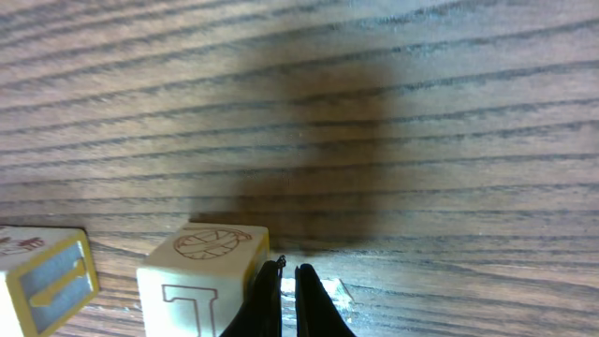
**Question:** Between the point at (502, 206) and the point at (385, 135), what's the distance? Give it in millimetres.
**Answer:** It comes to 42 millimetres.

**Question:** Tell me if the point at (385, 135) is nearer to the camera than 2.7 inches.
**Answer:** no

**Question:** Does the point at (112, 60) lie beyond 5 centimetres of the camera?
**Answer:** yes

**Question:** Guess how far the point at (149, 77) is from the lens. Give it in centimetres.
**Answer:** Somewhere near 9.9 centimetres.

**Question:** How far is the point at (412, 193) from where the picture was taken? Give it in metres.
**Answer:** It's about 0.096 metres away.

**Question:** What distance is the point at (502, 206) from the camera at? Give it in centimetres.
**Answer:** The camera is 9.3 centimetres from the point at (502, 206).

